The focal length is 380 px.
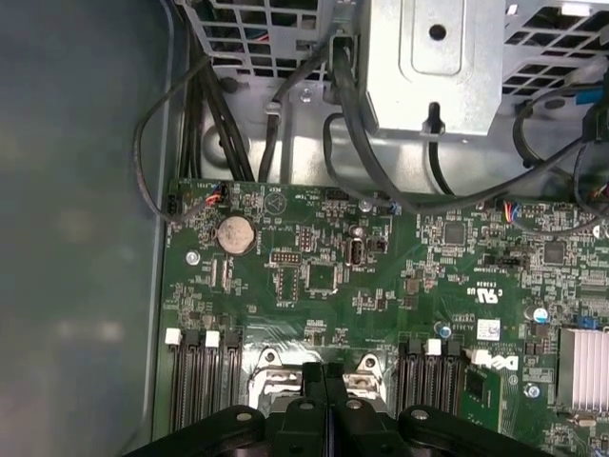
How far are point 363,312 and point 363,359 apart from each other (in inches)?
1.00

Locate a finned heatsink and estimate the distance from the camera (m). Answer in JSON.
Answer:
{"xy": [583, 367], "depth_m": 0.201}

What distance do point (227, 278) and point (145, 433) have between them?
0.307 ft

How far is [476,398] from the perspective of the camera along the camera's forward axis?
0.192m

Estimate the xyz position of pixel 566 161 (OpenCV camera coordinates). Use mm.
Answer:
(151, -41, 214)

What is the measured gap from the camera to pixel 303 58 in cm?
19.5

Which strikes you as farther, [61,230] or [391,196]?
[391,196]

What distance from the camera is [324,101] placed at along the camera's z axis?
0.227 m

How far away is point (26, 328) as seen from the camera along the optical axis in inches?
4.15

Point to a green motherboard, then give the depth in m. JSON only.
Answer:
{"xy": [313, 313], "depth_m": 0.211}

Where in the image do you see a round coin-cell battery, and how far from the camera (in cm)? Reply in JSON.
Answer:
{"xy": [236, 232], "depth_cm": 20.5}

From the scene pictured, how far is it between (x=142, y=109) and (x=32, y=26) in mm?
77

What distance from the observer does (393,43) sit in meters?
0.132

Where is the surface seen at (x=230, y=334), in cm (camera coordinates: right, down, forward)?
(-3.7, 5.2, 19.3)

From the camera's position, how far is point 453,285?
213 mm

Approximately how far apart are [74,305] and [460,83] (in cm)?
15.6

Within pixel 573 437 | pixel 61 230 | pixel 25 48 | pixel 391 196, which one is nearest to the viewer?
pixel 25 48

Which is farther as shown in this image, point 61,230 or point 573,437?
point 573,437

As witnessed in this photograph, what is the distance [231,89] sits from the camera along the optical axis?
22.8 cm

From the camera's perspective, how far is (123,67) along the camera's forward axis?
0.154 metres
